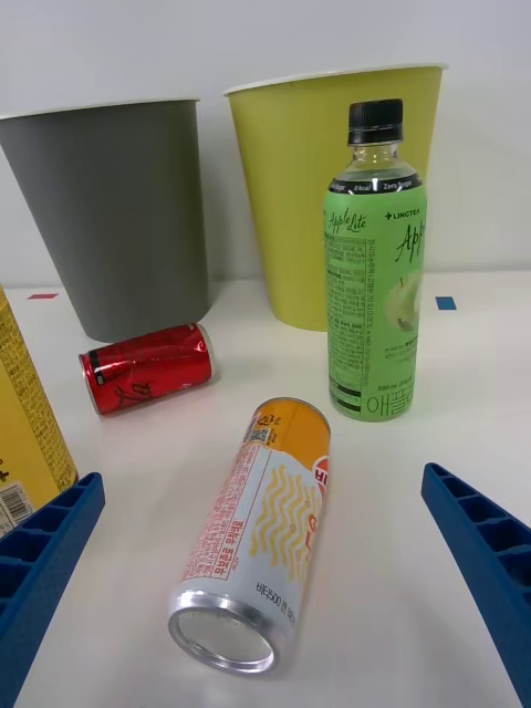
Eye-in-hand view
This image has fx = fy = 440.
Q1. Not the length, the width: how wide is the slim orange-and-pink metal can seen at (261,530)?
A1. Something like 0.052 m.

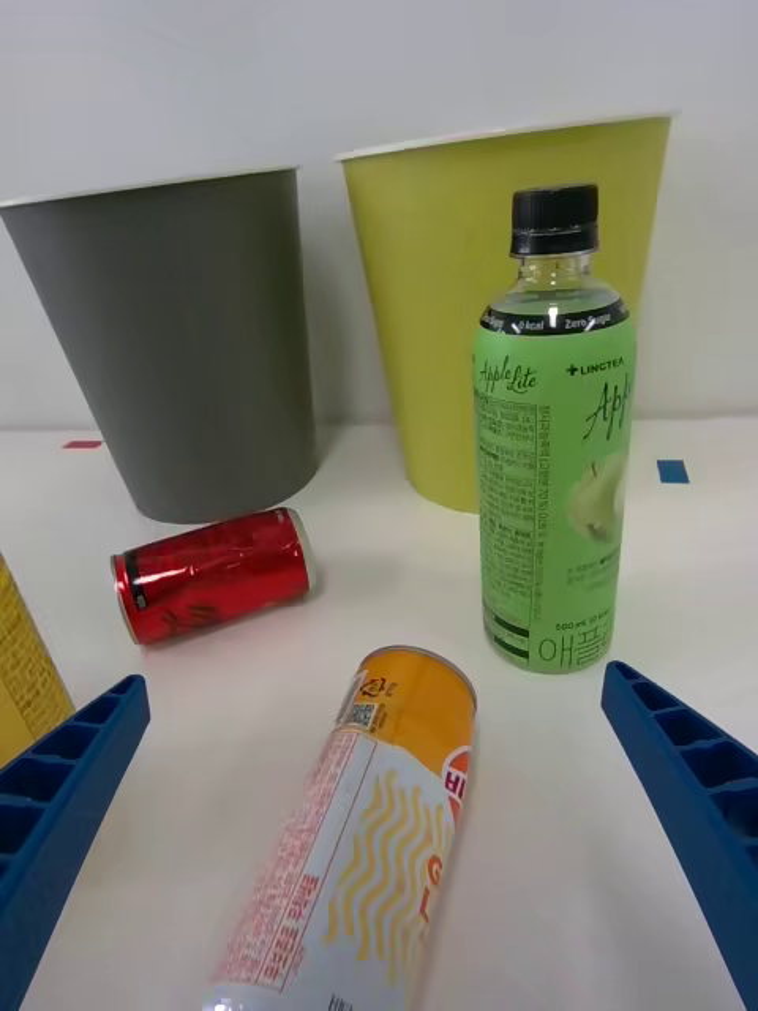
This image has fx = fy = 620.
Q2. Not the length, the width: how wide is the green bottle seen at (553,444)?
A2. Something like 0.060 m.

